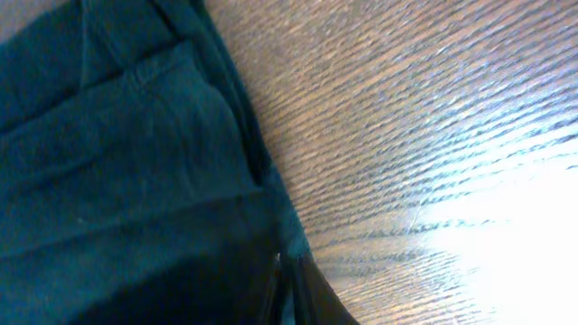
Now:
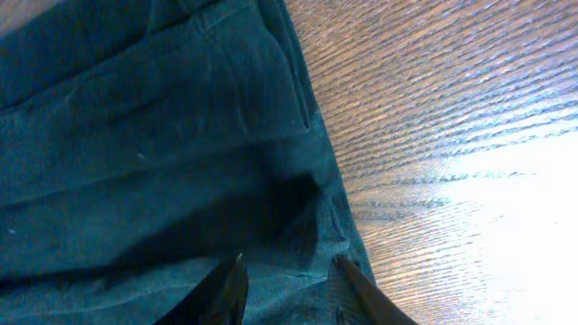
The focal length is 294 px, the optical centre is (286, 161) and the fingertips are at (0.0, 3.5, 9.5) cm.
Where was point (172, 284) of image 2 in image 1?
out of view
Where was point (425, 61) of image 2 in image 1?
[382, 108]
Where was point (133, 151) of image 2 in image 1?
[70, 215]
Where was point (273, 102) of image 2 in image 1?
[222, 157]
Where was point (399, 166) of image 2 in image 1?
[365, 218]
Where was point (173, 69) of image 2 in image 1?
[111, 125]
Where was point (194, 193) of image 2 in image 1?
[147, 256]
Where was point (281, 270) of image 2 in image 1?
out of view
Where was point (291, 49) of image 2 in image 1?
[237, 100]
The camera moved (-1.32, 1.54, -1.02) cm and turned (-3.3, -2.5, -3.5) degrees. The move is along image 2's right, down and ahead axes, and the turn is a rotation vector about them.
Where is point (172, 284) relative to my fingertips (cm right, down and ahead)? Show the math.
Match in image 1: out of view, so can't triangulate
Depth by eye: about 16.5 cm
Right of the camera = (x - centre x) * depth / focal length = (172 - 286) * 16.5 / 294 = -6.4 cm
Down from the camera = (y - centre y) * depth / focal length = (284 - 161) * 16.5 / 294 = 6.9 cm
Offset = (right, down, depth) - fingertips = (-6.4, 6.9, 16.5) - (0.0, 3.5, 9.5) = (-6.4, 3.4, 7.0) cm
If I closed now, would that point be between the fingertips? no
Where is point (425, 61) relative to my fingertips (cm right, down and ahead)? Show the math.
Match in image 1: (382, 108)
Lens distortion: small
Without the rotation = (382, 108) rotated by (3.3, 2.5, 3.5) degrees = (401, 96)
Disparity in y = 96 - 61 = 35 px
Pixels from centre = 96 - 161 = -65 px
Depth = (focal length * move down - pixels from centre * move ahead) / disparity = (294 * 1.54 - (-65) * (-1.02)) / 35 = (452.76 - 66.3) / 35 = 386.46 / 35 = 11.0 cm
Right of the camera = (x - centre x) * depth / focal length = (425 - 286) * 11.0 / 294 = 5.2 cm
Down from the camera = (y - centre y) * depth / focal length = (61 - 161) * 11.0 / 294 = -3.7 cm
Offset = (right, down, depth) - fingertips = (5.2, -3.7, 11.0) - (0.0, 3.5, 9.5) = (5.2, -7.2, 1.5) cm
If I closed now, would that point be between the fingertips? no
